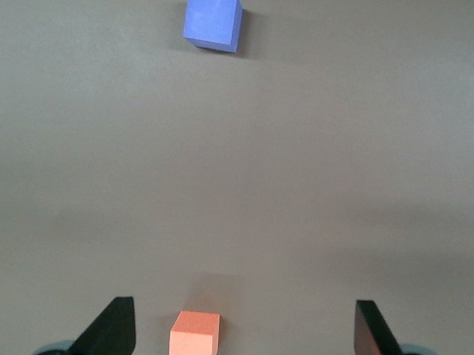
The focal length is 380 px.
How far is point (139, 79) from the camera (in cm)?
52.5
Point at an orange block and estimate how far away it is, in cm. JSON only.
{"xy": [194, 338], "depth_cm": 52.4}
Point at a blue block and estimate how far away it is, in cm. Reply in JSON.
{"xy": [213, 17], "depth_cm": 45.7}
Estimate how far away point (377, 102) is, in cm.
52.5
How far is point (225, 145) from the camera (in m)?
0.538
